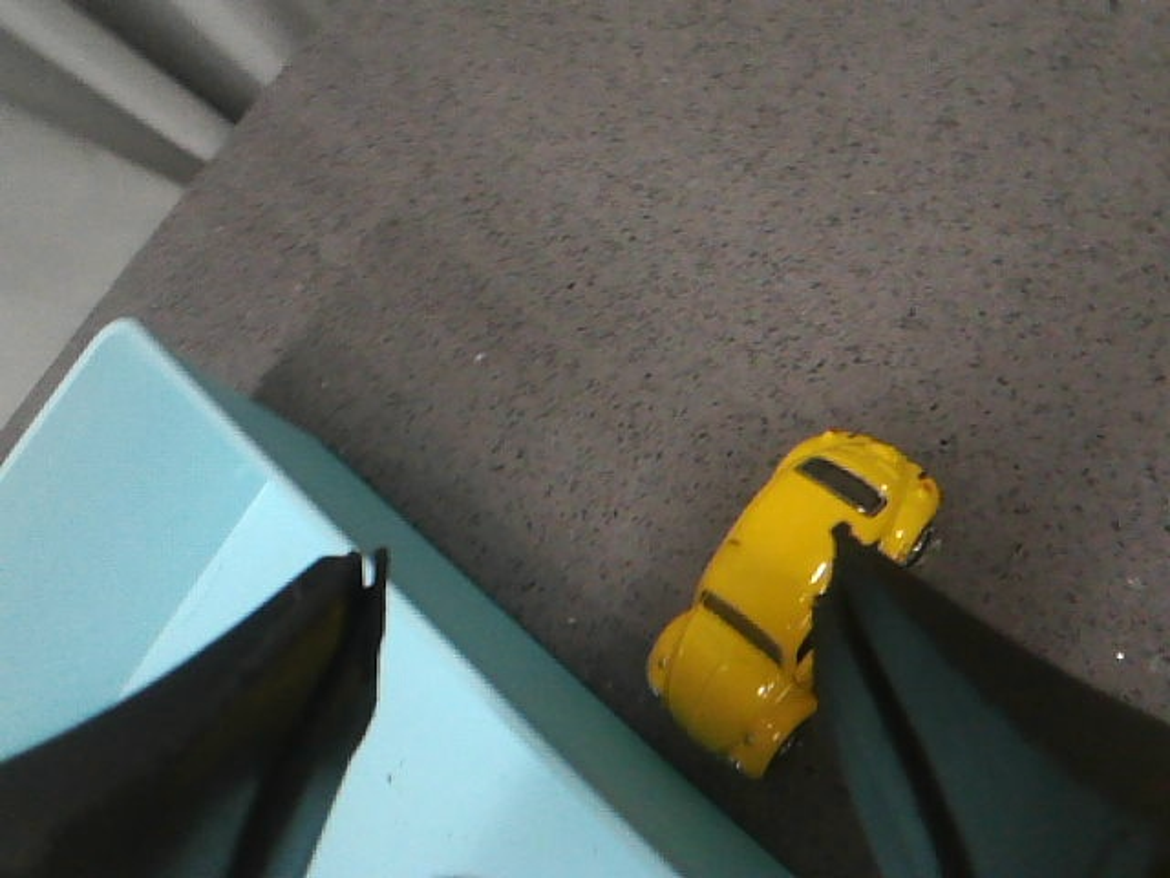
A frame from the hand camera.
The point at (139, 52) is 56 millimeters above the work surface.
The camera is 286 millimeters above the work surface.
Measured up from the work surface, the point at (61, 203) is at 55 millimeters.
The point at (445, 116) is 0 millimeters above the work surface.
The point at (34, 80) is 92 millimeters above the work surface.
